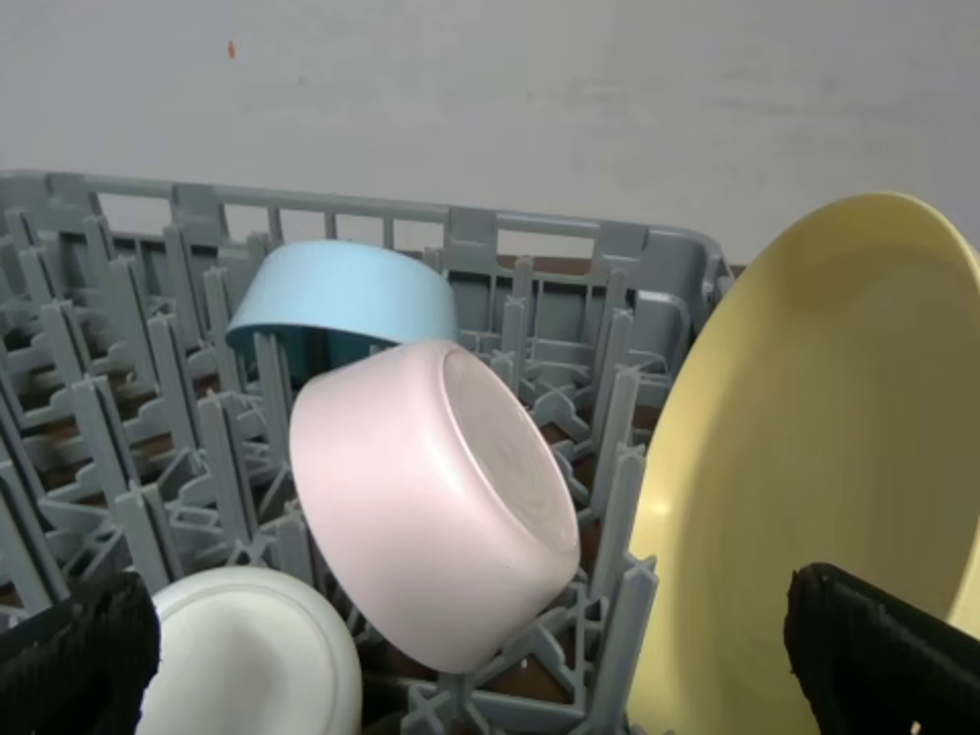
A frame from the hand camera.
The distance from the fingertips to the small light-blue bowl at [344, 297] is 18.2 centimeters.
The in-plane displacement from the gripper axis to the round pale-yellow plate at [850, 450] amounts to 11.9 centimeters right and 3.9 centimeters down.
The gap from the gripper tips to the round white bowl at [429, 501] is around 8.2 centimeters.
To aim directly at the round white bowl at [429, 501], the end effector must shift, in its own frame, down.
